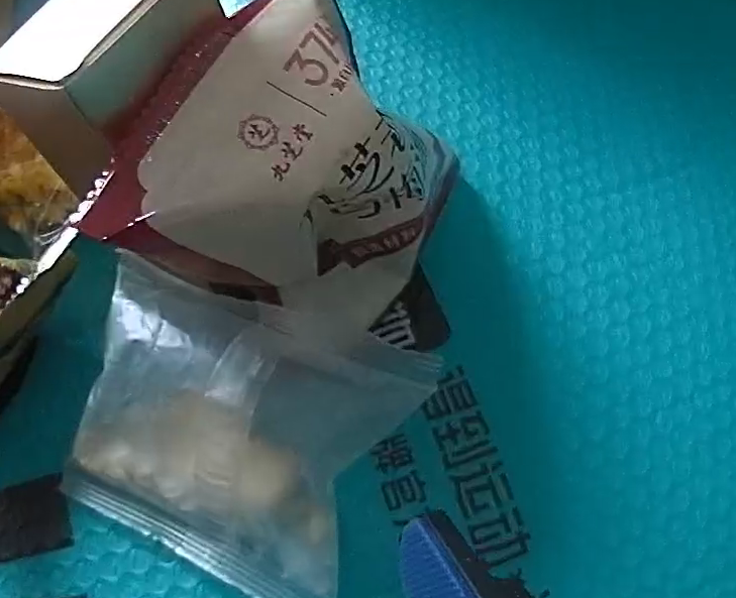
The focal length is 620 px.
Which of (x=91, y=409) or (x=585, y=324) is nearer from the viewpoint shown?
(x=91, y=409)

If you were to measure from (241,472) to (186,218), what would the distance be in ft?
0.228

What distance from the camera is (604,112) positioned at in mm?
222

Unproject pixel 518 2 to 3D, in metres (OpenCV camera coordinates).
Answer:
(0.073, -0.128, 0.247)

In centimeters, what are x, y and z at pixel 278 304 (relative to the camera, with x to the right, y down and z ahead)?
(-2.2, 0.1, 15.4)

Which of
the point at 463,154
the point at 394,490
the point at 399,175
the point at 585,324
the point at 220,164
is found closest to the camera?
the point at 220,164

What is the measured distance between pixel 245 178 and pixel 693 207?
169 mm

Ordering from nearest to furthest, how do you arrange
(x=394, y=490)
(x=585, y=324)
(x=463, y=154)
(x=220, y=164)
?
(x=220, y=164) → (x=394, y=490) → (x=585, y=324) → (x=463, y=154)

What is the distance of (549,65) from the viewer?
23.2 centimetres

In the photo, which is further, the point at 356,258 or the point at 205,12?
the point at 356,258

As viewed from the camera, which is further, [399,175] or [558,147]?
[558,147]

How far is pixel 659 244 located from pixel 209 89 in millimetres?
158

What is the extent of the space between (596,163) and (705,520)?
0.124 meters

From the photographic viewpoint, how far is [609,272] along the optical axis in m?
0.194

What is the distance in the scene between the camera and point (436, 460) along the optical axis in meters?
0.169

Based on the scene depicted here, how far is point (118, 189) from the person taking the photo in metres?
0.107

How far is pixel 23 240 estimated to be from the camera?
201mm

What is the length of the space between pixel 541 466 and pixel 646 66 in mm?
171

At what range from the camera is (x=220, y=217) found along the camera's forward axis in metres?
0.113

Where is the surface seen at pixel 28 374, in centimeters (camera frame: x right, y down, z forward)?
(-10.9, 2.4, 17.9)

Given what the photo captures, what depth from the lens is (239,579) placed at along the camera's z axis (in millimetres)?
150

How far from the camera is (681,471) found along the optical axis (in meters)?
0.165

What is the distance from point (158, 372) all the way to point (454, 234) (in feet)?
0.339
